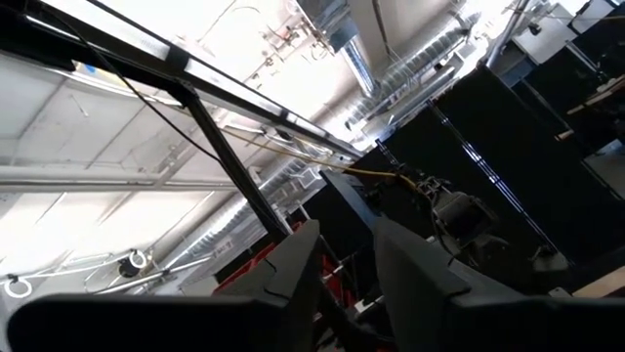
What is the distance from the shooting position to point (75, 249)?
141.98 inches

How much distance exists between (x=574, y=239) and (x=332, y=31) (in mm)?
2794

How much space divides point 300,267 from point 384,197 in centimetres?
163.9

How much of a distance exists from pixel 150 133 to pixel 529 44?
581.1cm

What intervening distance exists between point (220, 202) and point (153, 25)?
318.5 cm

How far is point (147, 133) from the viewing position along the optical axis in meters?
2.941

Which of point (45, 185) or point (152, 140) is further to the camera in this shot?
point (152, 140)

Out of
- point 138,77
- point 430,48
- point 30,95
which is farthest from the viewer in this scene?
point 430,48

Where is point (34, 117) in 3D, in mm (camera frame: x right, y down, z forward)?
(-1849, -405, 2076)

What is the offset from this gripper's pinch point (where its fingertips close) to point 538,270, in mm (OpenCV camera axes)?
(340, 124, 387)

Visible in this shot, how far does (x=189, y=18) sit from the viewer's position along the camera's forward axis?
2.174m

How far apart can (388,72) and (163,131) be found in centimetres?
301.7

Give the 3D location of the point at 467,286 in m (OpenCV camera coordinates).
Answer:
(0.030, 0.021, 0.062)

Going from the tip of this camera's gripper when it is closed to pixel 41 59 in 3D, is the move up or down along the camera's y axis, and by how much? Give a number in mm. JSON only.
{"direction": "up", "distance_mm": 228}

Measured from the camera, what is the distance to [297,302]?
63mm

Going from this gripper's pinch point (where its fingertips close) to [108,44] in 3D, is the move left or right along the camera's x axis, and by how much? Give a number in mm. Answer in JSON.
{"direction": "left", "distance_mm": 453}

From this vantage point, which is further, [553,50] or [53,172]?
[553,50]

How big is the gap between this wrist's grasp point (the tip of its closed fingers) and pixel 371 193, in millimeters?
1460

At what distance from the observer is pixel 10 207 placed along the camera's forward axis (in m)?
2.612

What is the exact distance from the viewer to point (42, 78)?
1.925 metres

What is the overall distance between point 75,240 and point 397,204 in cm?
366.1

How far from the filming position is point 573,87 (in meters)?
4.846

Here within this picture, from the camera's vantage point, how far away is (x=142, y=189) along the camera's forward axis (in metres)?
3.272

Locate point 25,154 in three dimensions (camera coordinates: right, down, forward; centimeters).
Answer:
(-205.4, -17.3, 223.8)

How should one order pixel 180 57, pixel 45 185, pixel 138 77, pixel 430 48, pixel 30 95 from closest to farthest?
pixel 138 77, pixel 180 57, pixel 30 95, pixel 45 185, pixel 430 48

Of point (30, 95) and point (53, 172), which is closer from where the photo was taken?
point (30, 95)

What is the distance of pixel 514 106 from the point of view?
10.085ft
